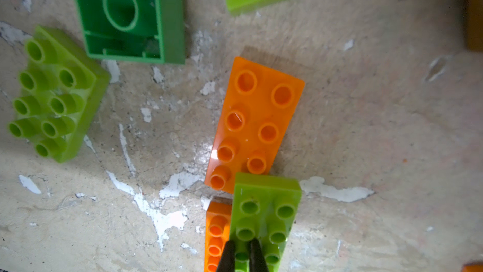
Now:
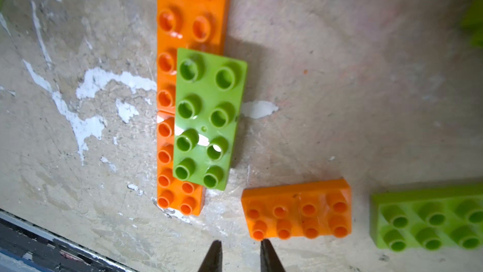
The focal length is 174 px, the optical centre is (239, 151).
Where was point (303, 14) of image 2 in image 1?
[405, 115]
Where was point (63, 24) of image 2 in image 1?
[150, 140]
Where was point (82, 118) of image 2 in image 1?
[164, 213]
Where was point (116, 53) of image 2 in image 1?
[204, 159]
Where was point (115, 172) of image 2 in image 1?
[195, 255]
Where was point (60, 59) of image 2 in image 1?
[145, 167]
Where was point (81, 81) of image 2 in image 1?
[166, 183]
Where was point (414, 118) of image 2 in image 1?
out of view
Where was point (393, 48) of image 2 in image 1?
out of view
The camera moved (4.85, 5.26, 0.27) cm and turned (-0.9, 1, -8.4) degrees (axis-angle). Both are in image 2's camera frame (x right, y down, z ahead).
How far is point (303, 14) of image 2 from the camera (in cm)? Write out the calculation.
Match in image 1: (405, 115)
Lens distortion: small, but non-square pixels can throw off triangulation
Estimated depth ≈ 8.0 cm
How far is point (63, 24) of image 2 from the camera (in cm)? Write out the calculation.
Match in image 1: (150, 140)
Lens distortion: small, but non-square pixels can throw off triangulation
Estimated depth ≈ 10.0 cm
